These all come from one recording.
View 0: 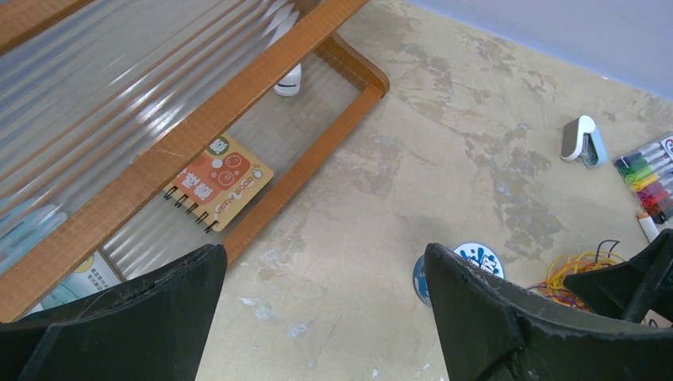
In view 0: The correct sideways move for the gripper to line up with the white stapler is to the right.
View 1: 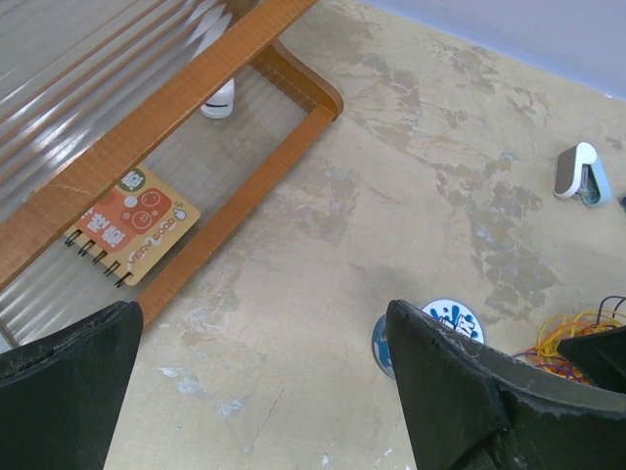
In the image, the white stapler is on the right.
